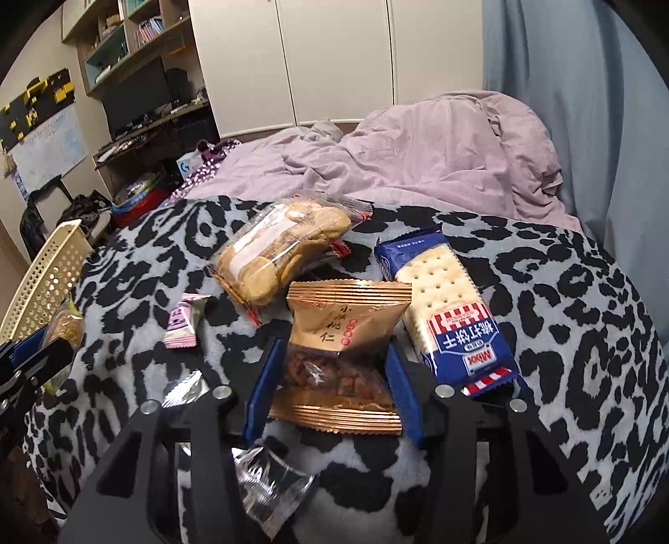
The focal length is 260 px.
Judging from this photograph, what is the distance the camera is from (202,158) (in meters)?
1.107

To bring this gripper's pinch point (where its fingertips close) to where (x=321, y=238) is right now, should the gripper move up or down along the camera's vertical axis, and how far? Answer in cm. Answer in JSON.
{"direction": "up", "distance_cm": 6.0}

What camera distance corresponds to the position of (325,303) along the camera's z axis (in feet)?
0.405

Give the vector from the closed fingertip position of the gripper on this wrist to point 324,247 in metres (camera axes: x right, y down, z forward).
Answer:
(-0.007, -0.055, 0.037)

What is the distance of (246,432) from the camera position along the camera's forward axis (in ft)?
0.206

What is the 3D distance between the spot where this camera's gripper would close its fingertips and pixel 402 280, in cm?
5.4

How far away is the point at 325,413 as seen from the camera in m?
0.103

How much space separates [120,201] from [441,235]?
6.465ft

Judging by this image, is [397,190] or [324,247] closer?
[324,247]

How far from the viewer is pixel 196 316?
153 millimetres

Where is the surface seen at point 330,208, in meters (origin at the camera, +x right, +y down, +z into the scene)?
(-0.002, -0.046, 0.171)

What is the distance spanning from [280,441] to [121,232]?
0.344 m

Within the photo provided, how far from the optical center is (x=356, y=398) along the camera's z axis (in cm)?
10.5

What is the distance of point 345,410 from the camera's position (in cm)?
10.3

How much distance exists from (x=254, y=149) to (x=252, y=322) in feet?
3.235

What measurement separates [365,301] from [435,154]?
592 mm

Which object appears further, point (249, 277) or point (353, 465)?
point (249, 277)

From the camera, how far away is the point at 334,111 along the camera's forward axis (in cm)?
98.1

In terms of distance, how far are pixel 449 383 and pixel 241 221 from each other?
21.0 cm

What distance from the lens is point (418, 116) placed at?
23.49 inches

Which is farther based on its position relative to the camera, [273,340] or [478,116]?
[478,116]

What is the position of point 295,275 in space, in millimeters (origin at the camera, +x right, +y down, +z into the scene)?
(-24, 0, 158)

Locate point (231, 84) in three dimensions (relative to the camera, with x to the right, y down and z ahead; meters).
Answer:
(-0.495, -0.924, 0.912)

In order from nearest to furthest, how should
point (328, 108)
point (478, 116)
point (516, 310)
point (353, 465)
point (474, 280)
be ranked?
point (353, 465) → point (516, 310) → point (474, 280) → point (478, 116) → point (328, 108)

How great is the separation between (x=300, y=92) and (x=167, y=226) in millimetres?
1024

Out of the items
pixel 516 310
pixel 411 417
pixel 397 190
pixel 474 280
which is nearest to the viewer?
pixel 411 417

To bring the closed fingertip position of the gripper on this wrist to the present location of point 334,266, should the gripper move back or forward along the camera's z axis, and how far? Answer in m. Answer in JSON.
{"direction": "forward", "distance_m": 0.054}
